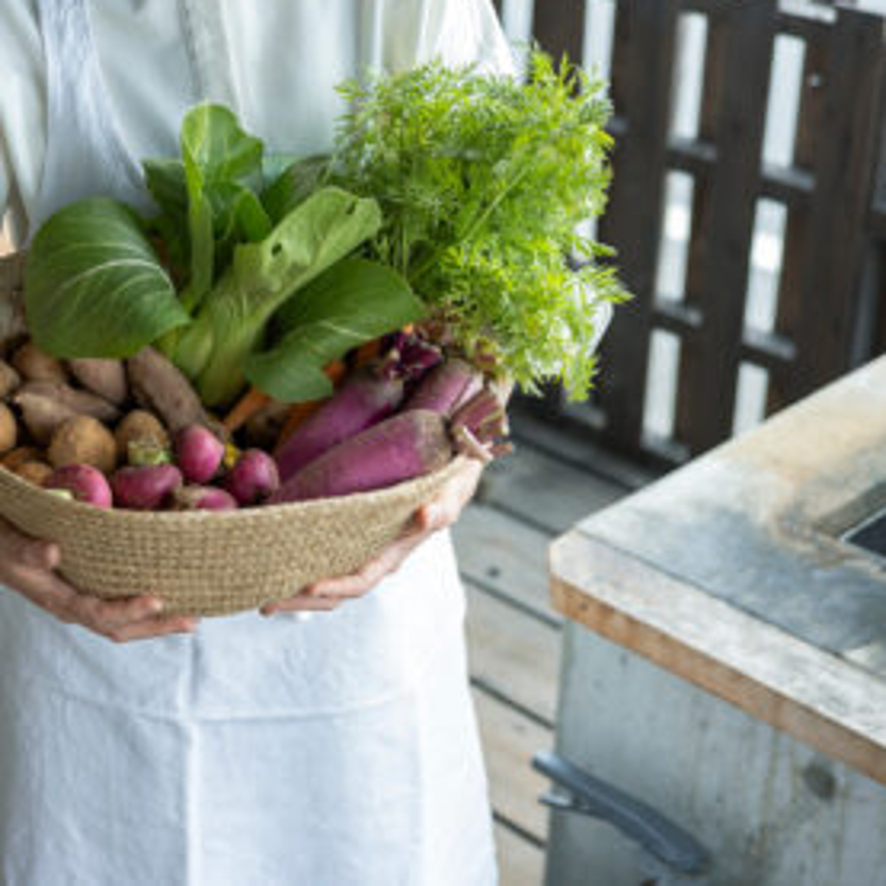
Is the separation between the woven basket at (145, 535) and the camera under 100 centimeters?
no
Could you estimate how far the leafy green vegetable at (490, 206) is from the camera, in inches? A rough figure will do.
72 inches.
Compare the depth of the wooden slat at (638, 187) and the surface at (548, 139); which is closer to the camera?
I'd say the surface at (548, 139).
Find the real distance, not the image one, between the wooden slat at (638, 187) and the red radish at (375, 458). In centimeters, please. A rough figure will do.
Estimated: 189 centimeters.
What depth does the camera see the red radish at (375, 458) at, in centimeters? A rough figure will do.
About 176 centimeters.
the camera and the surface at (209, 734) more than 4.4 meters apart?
no
